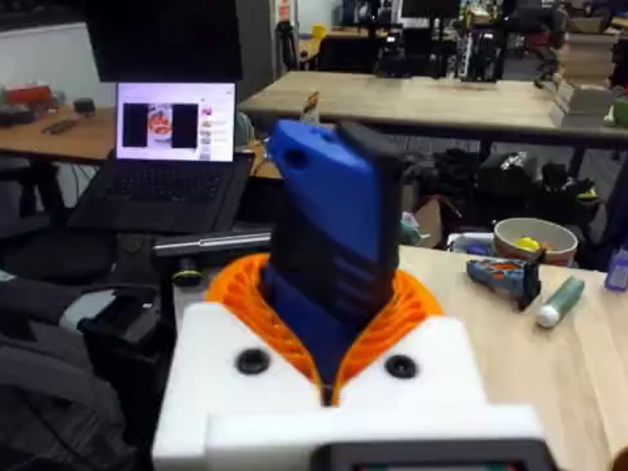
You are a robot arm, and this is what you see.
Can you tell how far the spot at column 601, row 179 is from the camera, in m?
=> 3.248 m
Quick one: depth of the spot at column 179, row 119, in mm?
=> 1129 mm
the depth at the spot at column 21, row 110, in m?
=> 1.903 m
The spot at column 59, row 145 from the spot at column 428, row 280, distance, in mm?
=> 1467 mm
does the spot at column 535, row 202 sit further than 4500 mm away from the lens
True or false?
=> False
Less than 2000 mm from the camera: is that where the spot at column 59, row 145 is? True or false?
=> True
